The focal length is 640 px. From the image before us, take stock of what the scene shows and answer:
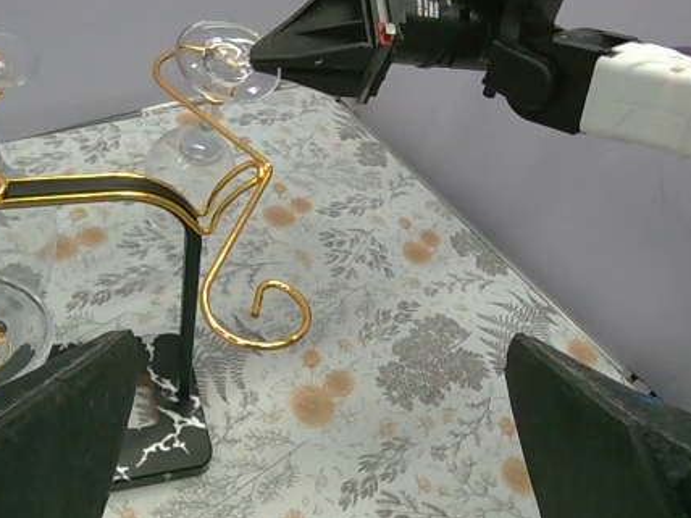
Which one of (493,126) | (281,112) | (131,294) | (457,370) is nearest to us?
(131,294)

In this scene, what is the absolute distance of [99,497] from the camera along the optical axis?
4.88 inches

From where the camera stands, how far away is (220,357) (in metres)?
0.624

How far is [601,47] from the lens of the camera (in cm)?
41.0

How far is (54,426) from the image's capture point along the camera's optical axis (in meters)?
0.103

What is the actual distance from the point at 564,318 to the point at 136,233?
53.9cm

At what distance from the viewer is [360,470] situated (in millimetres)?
587

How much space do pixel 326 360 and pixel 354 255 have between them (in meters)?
0.167

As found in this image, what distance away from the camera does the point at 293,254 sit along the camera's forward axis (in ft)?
2.469

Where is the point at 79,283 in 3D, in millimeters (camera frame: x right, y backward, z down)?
(-269, -633, 25)

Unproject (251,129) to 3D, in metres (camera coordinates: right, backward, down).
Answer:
(-0.133, -0.896, -0.182)

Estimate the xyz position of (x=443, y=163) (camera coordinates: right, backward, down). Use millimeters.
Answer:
(145, -954, -142)

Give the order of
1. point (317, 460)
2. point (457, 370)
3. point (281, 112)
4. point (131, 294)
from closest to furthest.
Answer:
point (317, 460), point (131, 294), point (457, 370), point (281, 112)

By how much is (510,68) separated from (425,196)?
1.564 feet

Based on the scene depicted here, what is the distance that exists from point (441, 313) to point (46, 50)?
0.553 m

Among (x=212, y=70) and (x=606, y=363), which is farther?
(x=606, y=363)

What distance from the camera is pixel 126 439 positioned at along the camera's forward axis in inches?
20.27

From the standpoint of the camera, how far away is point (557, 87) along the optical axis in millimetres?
424

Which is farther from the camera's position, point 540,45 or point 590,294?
point 590,294

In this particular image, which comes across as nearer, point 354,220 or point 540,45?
point 540,45

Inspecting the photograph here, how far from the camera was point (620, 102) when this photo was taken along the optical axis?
0.408m

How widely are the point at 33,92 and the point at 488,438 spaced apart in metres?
0.652

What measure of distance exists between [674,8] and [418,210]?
37.6 centimetres
